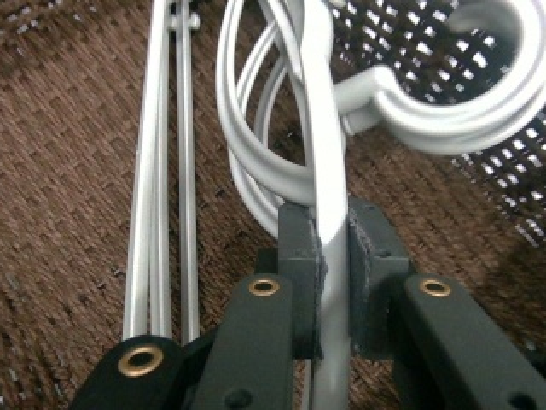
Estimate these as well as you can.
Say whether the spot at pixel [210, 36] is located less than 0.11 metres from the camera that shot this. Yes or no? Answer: No.
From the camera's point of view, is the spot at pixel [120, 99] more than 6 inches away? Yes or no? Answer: Yes.
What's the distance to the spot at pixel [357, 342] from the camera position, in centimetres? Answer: 8.2 centimetres.
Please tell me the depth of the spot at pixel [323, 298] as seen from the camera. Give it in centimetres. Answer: 9.0 centimetres.
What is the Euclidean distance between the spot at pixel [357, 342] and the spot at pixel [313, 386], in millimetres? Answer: 15 millimetres.
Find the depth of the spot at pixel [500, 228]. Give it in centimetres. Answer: 20.8 centimetres.
